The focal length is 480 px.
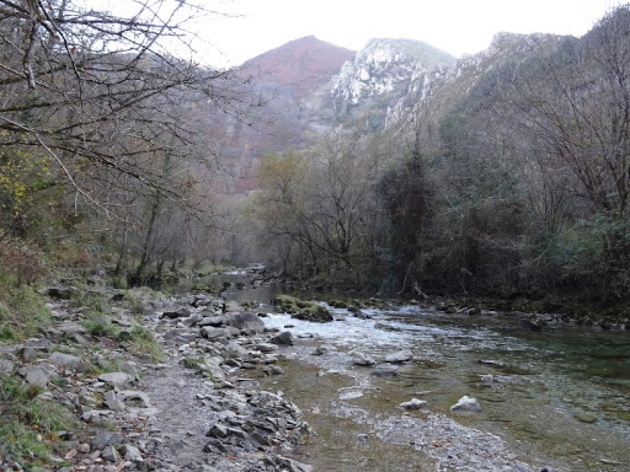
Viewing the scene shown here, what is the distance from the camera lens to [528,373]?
844 centimetres

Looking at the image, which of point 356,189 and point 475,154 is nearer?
point 475,154

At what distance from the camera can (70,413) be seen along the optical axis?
13.5 feet

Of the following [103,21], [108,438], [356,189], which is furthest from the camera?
[356,189]

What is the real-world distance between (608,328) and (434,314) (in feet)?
18.1

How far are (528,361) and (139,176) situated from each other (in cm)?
856

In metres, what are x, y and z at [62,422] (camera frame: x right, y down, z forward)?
(-1.97, 1.46, 3.81)

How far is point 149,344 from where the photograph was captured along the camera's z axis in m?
7.95

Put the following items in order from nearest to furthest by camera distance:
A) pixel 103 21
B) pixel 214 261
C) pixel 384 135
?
pixel 103 21, pixel 384 135, pixel 214 261

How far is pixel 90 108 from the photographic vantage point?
332 cm

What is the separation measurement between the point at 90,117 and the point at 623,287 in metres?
16.5

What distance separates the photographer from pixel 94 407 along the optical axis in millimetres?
4483

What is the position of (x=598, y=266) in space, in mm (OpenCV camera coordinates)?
(9238, 982, 15523)

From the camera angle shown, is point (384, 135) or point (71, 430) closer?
point (71, 430)

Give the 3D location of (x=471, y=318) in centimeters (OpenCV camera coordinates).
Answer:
(519, 274, 1582)

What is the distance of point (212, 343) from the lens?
993cm

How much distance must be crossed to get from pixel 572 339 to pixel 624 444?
7327 mm

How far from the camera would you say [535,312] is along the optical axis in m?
16.4

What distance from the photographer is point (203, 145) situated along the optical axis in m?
3.77

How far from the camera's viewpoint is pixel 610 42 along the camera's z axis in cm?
1567

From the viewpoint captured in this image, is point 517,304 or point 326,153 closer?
point 517,304

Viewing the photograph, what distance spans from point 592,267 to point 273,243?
26.4m

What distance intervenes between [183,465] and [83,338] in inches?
152
